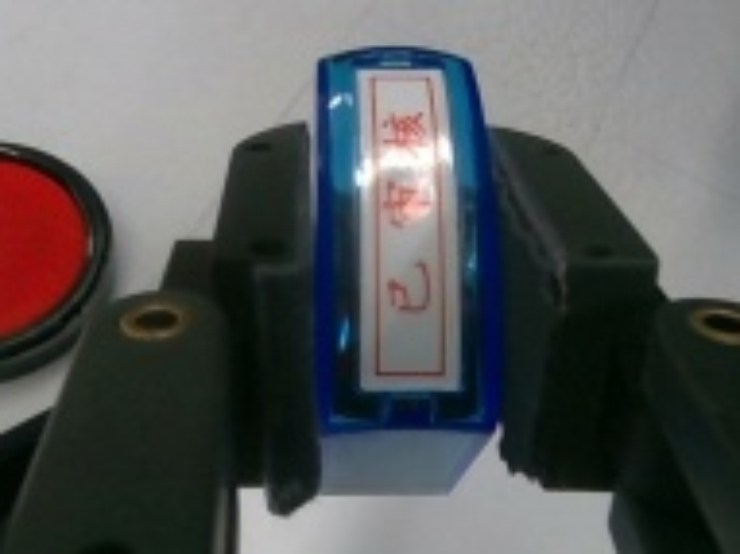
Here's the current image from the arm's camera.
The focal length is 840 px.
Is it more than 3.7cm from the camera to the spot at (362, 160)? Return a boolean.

true

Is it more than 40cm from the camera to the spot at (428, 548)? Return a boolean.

false

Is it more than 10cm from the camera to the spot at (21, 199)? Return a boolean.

true

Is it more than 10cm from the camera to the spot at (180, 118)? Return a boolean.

true

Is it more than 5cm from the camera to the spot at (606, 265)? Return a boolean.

true

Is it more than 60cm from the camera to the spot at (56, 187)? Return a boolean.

false

